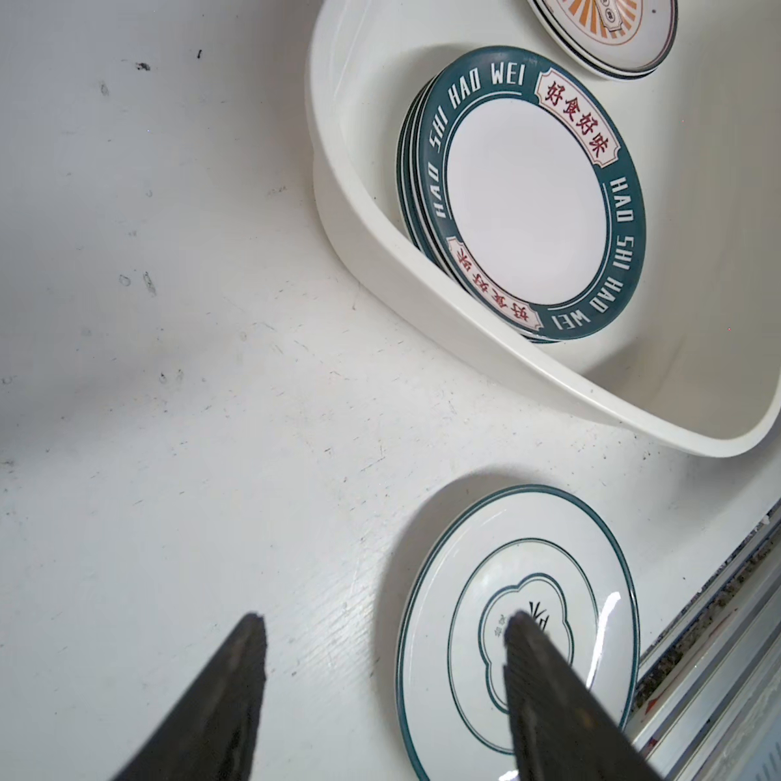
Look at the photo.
How far past the fingertips, in the pointing direction, is the plastic bin located at (708, 272)?

Roughly 276 mm.

how much do i slide the jaws over and up or down so they're lined up on the plastic bin located at (708, 272)

Right: 256 mm, up: 5 mm.

